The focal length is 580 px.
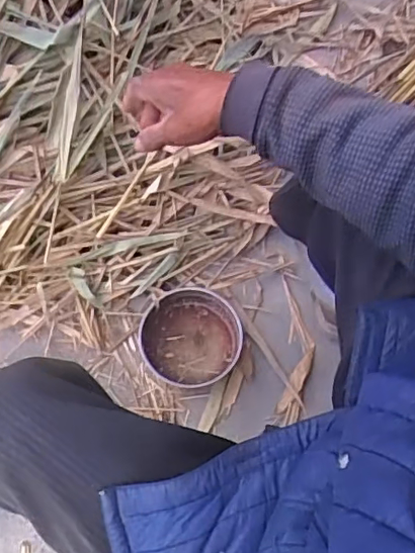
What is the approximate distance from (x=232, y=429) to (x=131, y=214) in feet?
1.290

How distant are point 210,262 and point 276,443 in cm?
54.6

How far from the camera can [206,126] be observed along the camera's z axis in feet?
1.775

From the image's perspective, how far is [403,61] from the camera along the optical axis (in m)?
0.978

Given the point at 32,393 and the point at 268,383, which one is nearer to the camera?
the point at 32,393

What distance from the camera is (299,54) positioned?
1.081 m

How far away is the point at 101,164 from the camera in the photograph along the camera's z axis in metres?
0.957

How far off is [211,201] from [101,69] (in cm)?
27.1

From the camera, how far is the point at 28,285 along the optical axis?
3.114ft

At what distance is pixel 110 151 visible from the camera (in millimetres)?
977

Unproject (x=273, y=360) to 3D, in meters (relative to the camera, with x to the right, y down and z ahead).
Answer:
(0.111, 0.142, 0.961)

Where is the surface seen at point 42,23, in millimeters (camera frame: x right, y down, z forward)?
(-250, -378, 907)

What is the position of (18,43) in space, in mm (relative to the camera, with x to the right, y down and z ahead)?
(-287, -350, 909)

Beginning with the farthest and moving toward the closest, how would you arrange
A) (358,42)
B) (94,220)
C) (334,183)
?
(358,42) > (94,220) > (334,183)

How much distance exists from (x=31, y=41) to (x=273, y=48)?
420mm

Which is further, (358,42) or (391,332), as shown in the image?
(358,42)

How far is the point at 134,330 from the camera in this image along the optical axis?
38.37 inches

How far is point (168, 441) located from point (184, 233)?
0.520 meters

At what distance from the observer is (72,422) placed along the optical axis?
458mm

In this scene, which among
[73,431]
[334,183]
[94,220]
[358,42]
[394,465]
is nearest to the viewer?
[394,465]

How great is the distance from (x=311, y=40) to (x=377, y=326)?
29.50 inches

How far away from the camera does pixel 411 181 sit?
47.3cm
